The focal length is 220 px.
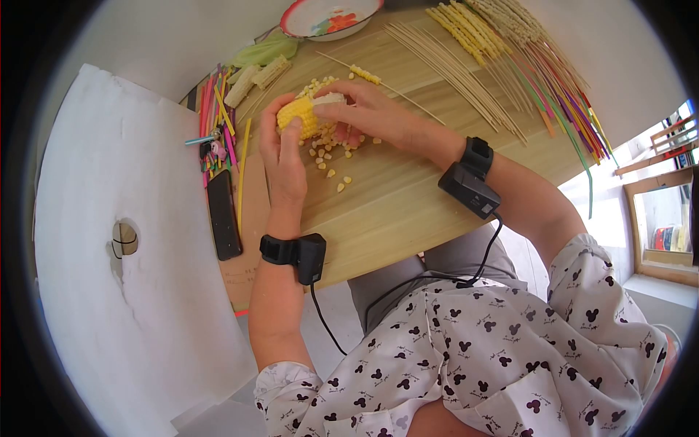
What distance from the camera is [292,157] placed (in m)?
0.23

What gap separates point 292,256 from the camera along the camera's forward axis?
0.28 m

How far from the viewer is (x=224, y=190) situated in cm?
34.6

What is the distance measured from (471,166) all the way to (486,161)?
2.0cm

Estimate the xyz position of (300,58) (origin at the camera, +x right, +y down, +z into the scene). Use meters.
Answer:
(-0.134, -0.315, 0.350)

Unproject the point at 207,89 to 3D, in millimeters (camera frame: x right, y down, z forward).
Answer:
(-395, -312, 378)

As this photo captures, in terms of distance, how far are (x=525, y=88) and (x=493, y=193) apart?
23.4cm

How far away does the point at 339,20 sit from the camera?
0.33 m

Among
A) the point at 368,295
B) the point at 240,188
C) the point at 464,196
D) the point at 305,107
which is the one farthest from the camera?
the point at 368,295

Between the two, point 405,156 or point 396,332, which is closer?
point 396,332

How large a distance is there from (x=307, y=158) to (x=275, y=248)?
0.486 ft

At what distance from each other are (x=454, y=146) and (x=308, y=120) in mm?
173

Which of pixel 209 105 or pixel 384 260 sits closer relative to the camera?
pixel 384 260

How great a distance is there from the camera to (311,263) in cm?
27.6

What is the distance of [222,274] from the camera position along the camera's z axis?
0.35m

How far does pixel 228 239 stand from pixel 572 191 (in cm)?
58.4

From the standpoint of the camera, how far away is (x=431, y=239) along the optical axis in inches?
11.78

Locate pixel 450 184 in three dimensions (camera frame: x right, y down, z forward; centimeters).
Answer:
(8.2, -3.2, 20.8)

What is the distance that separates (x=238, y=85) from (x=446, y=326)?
0.55 metres

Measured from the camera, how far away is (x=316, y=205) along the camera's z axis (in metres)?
0.33

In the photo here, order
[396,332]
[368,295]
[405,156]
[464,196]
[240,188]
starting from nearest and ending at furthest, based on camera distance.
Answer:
[464,196], [396,332], [405,156], [240,188], [368,295]

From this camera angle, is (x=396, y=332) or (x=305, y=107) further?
(x=396, y=332)

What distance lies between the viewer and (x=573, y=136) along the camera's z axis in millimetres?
240
